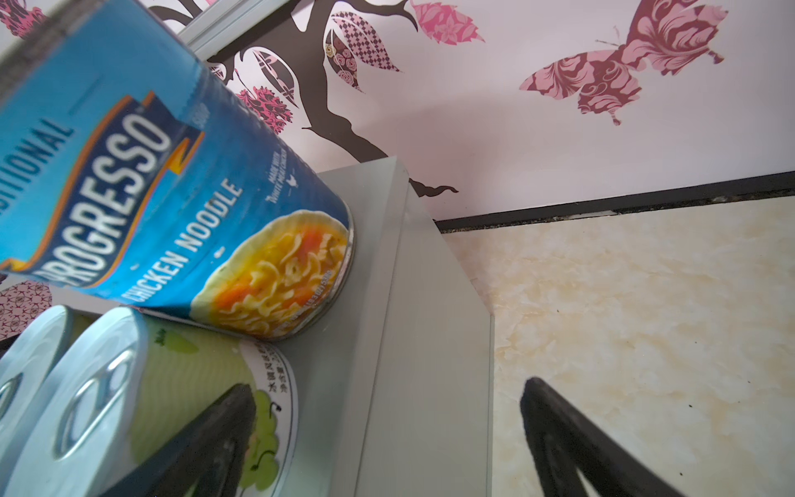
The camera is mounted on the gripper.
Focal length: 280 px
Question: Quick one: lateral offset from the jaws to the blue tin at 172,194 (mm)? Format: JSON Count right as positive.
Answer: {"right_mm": -57}

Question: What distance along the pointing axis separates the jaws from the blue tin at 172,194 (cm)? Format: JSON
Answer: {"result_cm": 1.2}

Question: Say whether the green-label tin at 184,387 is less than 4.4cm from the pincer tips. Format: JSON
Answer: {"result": false}

